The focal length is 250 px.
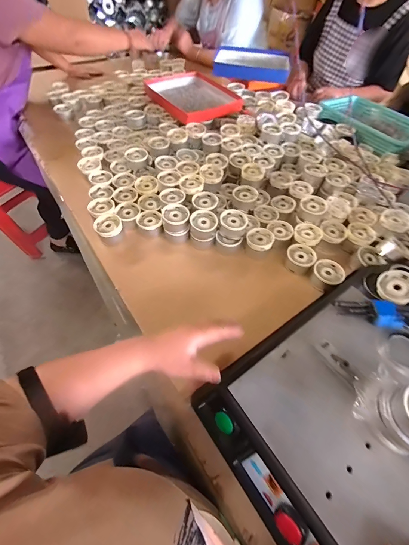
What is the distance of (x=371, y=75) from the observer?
116.9 centimetres

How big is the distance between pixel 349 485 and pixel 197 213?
566mm

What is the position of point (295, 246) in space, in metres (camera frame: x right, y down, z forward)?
(0.228, -0.066, 0.620)

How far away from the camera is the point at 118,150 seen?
845 mm

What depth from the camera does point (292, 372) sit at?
0.41m

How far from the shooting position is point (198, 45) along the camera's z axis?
1502mm

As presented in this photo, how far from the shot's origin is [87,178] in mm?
749

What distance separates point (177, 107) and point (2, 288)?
4.525ft

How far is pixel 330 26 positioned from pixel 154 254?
144.2 centimetres

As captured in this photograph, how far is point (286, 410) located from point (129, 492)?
254mm

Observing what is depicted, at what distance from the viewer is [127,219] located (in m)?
0.65

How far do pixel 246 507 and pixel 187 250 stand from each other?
50.4 cm

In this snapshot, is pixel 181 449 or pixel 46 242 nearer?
pixel 181 449

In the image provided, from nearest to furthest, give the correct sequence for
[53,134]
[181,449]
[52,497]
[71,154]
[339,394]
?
[52,497], [339,394], [181,449], [71,154], [53,134]

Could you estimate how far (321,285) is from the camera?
0.59 metres

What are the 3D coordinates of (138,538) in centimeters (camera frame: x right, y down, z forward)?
(-5.4, 21.8, 20.3)

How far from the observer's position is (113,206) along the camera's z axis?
67.1cm

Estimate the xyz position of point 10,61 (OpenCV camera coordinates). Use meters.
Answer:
(-0.748, -0.813, 0.953)

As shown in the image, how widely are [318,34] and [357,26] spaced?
17.8cm

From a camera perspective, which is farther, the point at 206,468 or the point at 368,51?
the point at 368,51

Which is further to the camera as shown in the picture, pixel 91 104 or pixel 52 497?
pixel 91 104

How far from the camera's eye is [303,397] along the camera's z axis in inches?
15.46

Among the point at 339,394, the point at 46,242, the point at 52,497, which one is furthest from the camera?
the point at 46,242
